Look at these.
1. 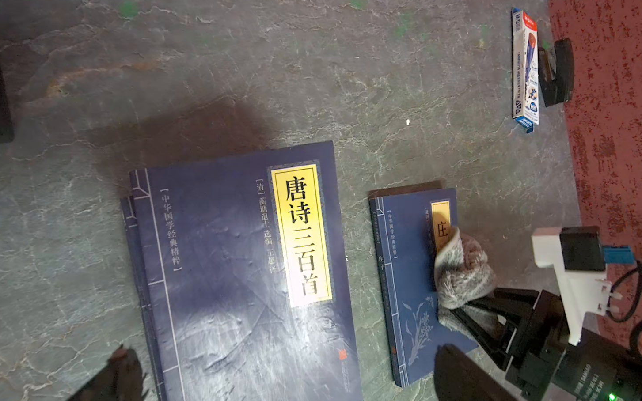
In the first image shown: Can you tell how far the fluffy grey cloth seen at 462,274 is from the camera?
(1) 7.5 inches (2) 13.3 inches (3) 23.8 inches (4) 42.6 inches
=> (2) 13.3 inches
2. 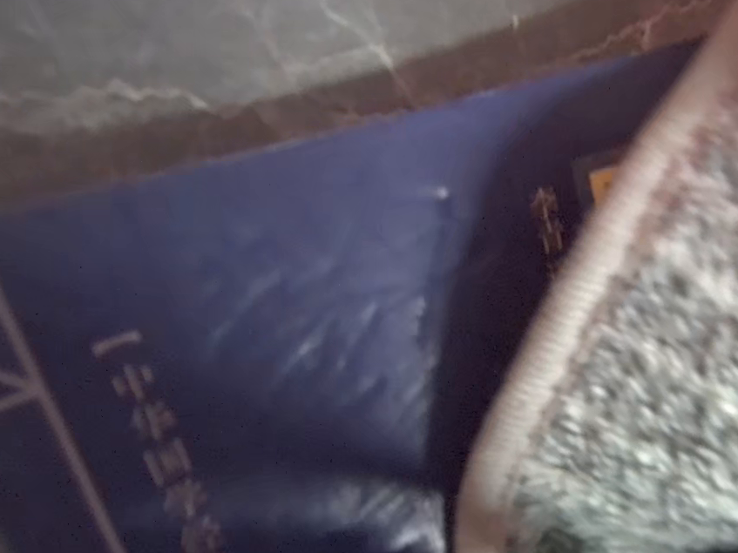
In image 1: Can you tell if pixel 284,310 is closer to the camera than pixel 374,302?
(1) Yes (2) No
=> (1) Yes
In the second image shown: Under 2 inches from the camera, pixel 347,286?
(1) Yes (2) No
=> (2) No
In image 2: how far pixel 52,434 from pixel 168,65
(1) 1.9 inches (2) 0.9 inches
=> (1) 1.9 inches
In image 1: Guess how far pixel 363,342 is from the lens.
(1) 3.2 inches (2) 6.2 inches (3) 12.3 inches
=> (3) 12.3 inches
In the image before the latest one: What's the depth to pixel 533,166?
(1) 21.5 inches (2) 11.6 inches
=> (1) 21.5 inches
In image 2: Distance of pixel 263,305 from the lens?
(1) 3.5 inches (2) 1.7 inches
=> (1) 3.5 inches
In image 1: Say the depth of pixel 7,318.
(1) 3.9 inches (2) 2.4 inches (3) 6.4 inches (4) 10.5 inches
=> (3) 6.4 inches
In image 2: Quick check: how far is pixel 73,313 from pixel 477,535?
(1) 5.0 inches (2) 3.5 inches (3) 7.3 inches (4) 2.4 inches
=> (4) 2.4 inches
